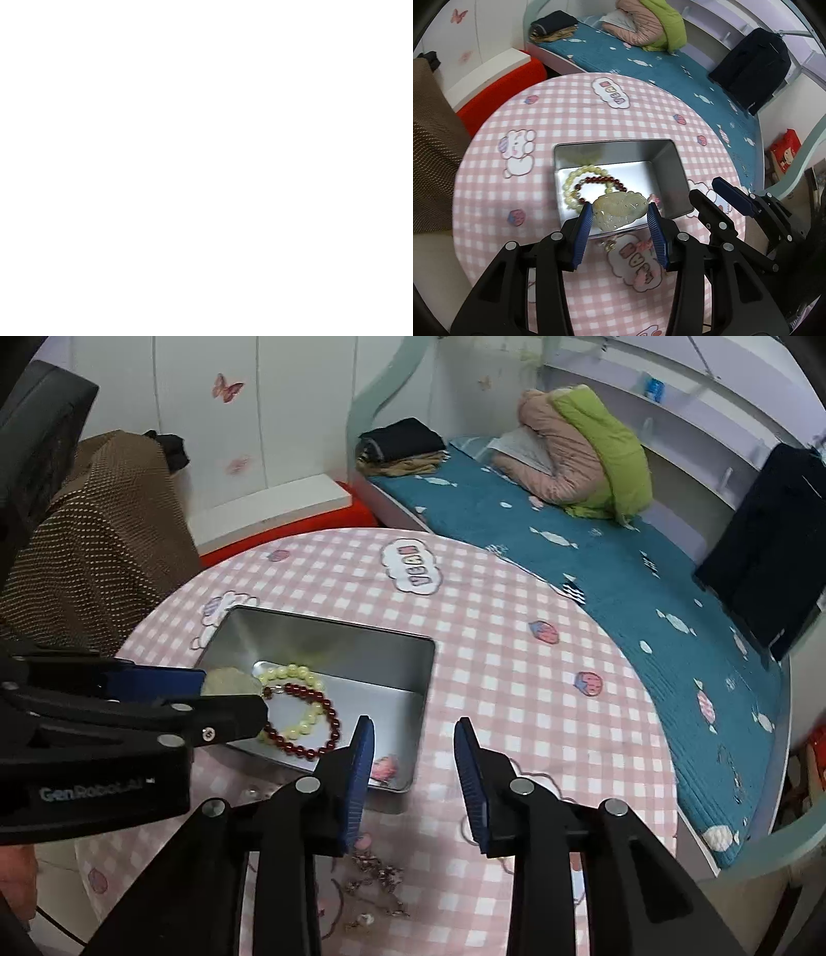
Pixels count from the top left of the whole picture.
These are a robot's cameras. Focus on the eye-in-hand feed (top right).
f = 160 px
[INFO] which farther the spot at pixel column 633, row 41 or the red stool at column 500, row 85: the spot at pixel column 633, row 41
[INFO] depth at the pink checked cloth at column 558, row 108: 243mm
[INFO] which farther the spot at pixel column 511, row 196 or the pale carved jade pendant at column 620, row 212: the spot at pixel column 511, row 196
[INFO] Euclidean the pink checked cloth at column 558, row 108–the spot at pixel column 591, row 301: 294mm
[INFO] range the silver metal tin at column 667, row 168 to the pale carved jade pendant at column 620, row 212: 122mm
[INFO] closest to lens, the spot at pixel column 566, row 63 or the spot at pixel column 726, row 196: the spot at pixel column 726, row 196
[INFO] the silver metal tin at column 667, row 168 depth estimate: 210mm
[INFO] the spot at pixel column 591, row 301 camera depth: 145mm
